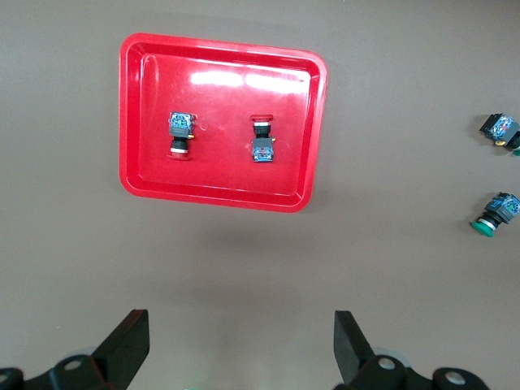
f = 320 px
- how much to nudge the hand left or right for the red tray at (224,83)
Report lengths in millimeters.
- Left: 54mm.
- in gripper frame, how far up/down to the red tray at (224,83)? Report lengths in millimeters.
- Up: 223mm.
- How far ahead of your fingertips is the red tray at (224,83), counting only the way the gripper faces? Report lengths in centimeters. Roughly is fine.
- About 39cm.
